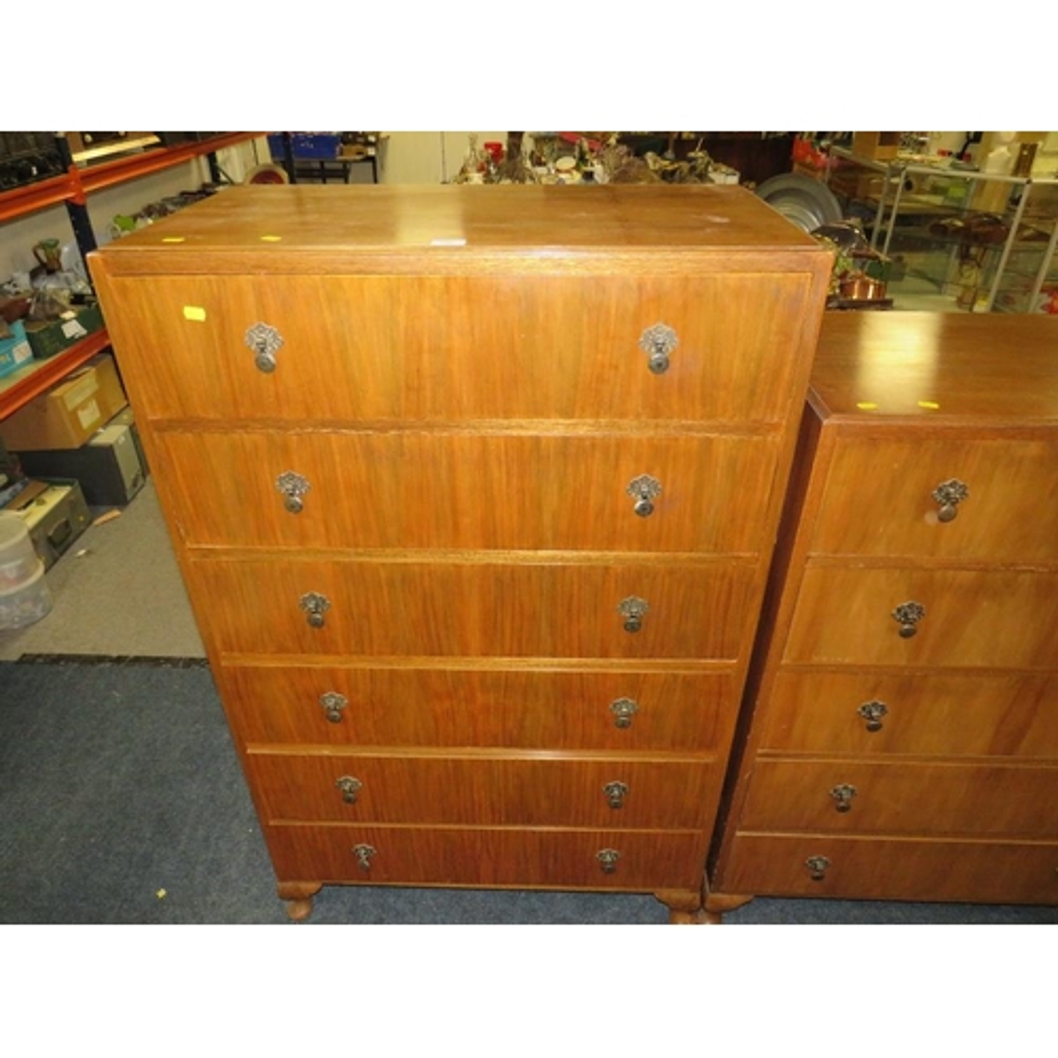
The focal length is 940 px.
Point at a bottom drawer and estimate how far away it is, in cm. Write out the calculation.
Pixel: (489, 855)
Edges: (269, 847), (701, 860)
Span in the image = √((701 − 269)² + (860 − 847)²) = 432 px
Physical span ≈ 70.0 cm
Depth = focal length × physical span / span in the image = 940 × 70.0 / 432 = 152.3 cm
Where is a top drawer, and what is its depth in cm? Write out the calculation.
Pixel: (458, 350)
Edges: (115, 343), (800, 350)
Span in the image = √((800 − 115)² + (350 − 343)²) = 685 px
Physical span ≈ 78.4 cm
Depth = focal length × physical span / span in the image = 940 × 78.4 / 685 = 107.6 cm
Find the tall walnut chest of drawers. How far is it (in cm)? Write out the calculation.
Pixel: (472, 511)
Edges: (415, 193), (542, 885)
Span in the image = √((542 − 415)² + (885 − 193)²) = 704 px
Physical span ≈ 88.8 cm
Depth = focal length × physical span / span in the image = 940 × 88.8 / 704 = 118.6 cm
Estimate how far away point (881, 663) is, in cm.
128.9
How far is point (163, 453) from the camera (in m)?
1.153
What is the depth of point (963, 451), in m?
1.120
